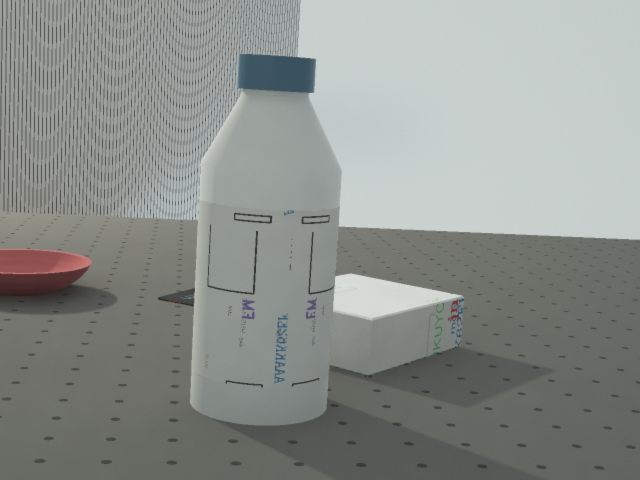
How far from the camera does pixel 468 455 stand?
14.53 inches

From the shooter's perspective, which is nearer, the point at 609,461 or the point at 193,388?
the point at 609,461

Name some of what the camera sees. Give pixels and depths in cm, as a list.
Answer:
- bottle (266, 253): 37.7 cm

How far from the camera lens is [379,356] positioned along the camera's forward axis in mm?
466

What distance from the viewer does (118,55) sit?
192.37 inches

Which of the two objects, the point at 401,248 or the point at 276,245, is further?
the point at 401,248

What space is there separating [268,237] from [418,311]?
13.5 cm

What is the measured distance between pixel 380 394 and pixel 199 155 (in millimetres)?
5066

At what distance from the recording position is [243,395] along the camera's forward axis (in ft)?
1.265

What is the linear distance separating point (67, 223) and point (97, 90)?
4097 mm

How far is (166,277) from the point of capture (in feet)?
2.163

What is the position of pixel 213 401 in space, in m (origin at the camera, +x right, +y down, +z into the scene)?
(-0.041, 0.062, 0.391)

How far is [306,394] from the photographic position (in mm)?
393

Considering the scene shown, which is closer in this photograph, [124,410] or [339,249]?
[124,410]

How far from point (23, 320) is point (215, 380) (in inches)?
6.95

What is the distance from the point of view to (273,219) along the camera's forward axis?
1.230 ft

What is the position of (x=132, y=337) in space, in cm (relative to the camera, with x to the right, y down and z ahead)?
(-9.3, 4.8, 50.4)

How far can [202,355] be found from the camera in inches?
15.50
